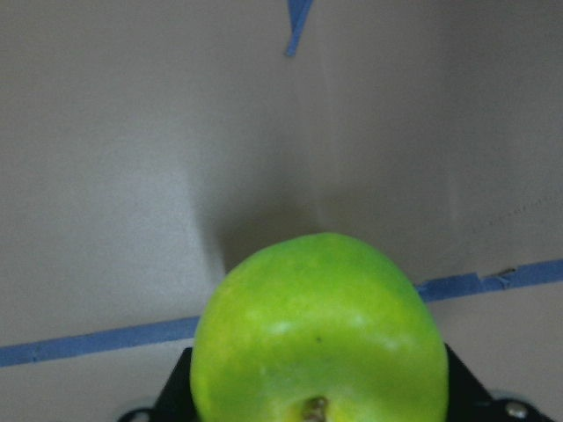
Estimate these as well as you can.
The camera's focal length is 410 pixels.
Which lies at the greater depth: point 120,320 or point 281,103? Answer in a sentence. -> In terms of distance to the camera, between point 120,320 and point 281,103 the larger belongs to point 120,320.
I'd like to know which is nearer the camera: point 272,211 or point 357,294. Answer in a sentence. -> Comparing point 272,211 with point 357,294, the nearer to the camera is point 357,294.
Can you tell me which is farther away, point 522,17 or point 98,236? Answer in a sentence. -> Measured from the camera, the farther of point 522,17 and point 98,236 is point 98,236.
